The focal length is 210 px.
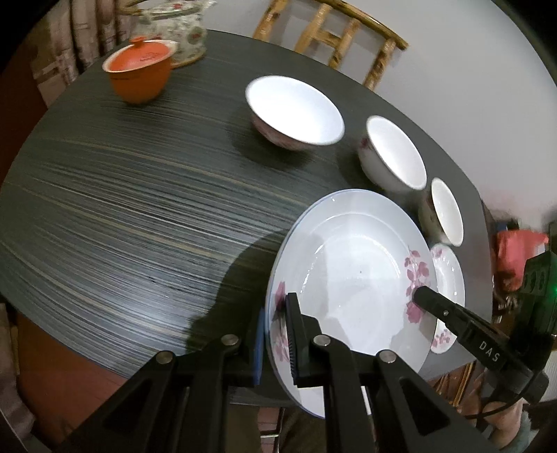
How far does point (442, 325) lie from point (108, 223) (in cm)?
44.6

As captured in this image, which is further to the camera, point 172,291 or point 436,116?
point 436,116

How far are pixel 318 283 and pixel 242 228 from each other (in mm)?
80

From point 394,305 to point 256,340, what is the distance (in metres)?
0.136

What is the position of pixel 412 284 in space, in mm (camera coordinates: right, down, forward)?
(123, 43, 158)

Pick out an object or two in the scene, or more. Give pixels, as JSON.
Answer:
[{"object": "orange lidded cup", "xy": [139, 75]}]

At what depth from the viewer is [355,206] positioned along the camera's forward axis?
0.146m

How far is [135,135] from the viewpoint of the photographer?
165 millimetres

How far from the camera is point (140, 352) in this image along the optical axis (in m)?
0.124

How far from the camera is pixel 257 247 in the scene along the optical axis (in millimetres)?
178

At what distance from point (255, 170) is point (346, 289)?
5.32 inches

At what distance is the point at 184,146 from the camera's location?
0.180 m

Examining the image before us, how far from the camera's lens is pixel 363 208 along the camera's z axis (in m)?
0.149

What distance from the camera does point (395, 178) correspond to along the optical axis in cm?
20.4

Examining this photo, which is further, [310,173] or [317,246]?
[310,173]

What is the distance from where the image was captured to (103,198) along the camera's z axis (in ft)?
0.465

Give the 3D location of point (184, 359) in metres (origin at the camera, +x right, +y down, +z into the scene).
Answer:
(-0.035, 0.047, 0.066)

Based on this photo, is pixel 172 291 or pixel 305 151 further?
pixel 305 151
